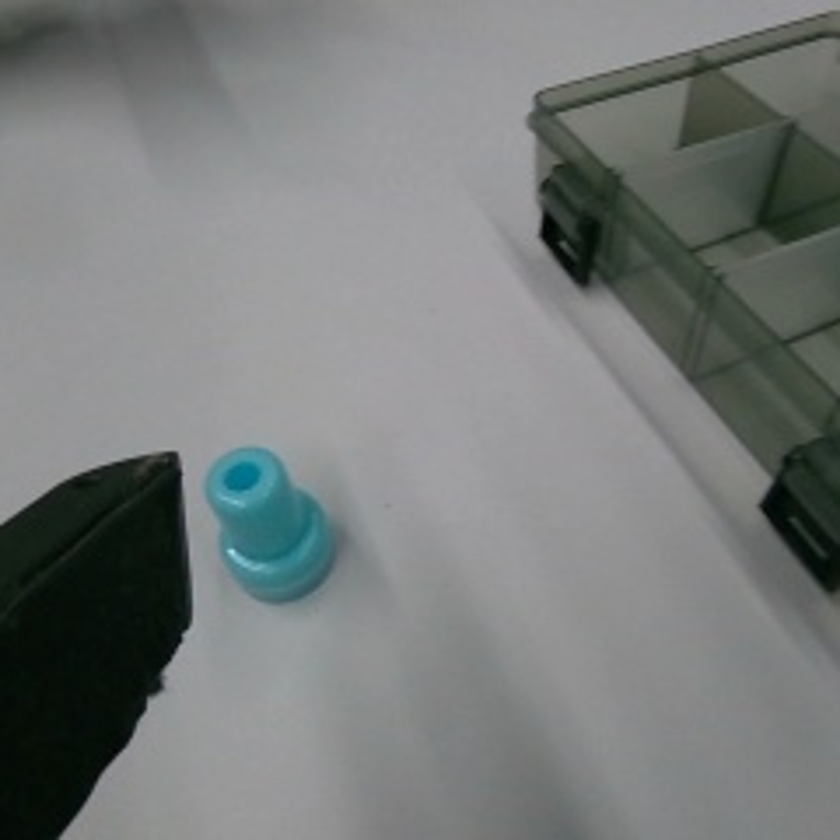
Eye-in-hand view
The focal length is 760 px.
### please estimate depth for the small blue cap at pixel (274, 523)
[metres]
around 0.168 m

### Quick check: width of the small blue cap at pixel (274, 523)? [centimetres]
around 2.4 cm

